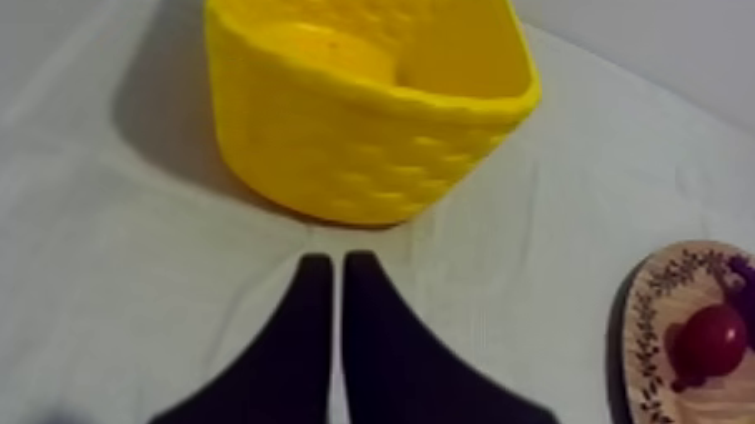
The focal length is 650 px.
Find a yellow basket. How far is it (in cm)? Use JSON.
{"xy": [378, 57], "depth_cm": 52.7}
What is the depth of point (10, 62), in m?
0.420
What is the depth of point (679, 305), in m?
0.417
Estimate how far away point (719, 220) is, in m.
0.531
